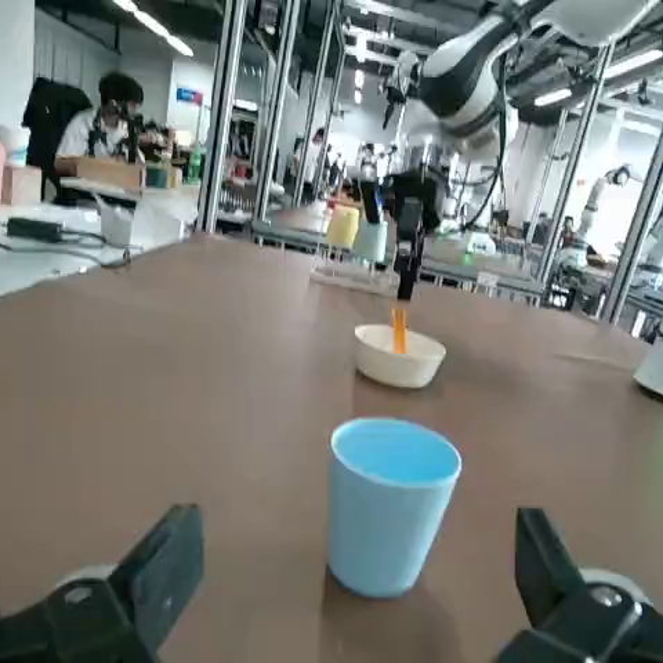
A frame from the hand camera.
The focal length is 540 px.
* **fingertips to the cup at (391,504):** 5.3 inches
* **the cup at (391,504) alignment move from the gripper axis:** 0.3 inches to the right and 2.1 inches down
